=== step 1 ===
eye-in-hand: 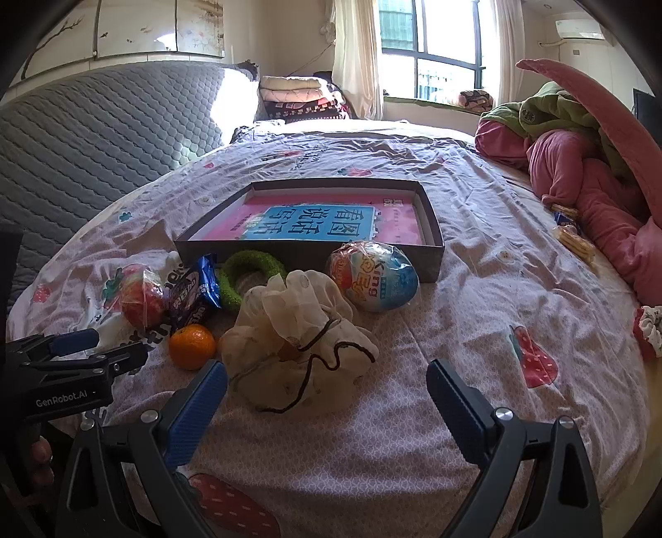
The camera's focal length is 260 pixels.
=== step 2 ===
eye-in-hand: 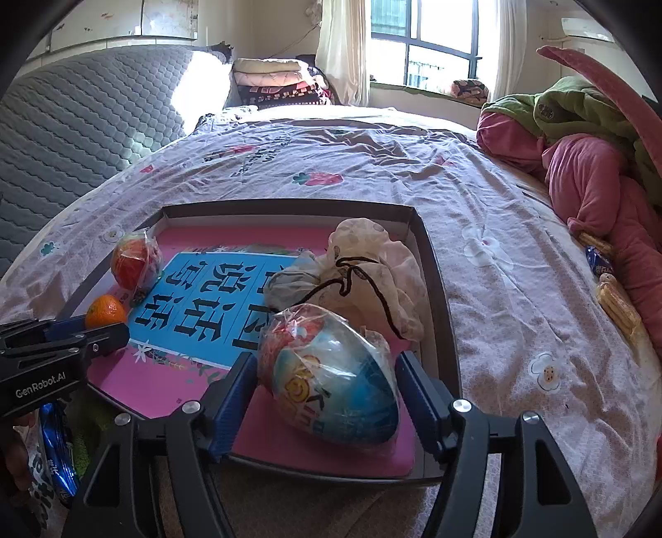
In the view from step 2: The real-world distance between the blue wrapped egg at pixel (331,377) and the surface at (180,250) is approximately 231 millimetres.
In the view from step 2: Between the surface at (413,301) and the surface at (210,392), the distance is 113 millimetres.
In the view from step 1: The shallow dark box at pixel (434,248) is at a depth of 209 millimetres.
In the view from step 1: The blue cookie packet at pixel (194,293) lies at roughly 194 millimetres from the camera.
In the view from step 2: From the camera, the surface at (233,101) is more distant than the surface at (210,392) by 1186 millimetres.
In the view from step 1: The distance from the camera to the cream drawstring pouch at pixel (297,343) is 133 millimetres.
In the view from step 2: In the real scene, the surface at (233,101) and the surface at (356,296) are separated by 1825 millimetres, point to point.
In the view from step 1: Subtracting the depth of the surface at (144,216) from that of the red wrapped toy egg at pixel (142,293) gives -243 millimetres.
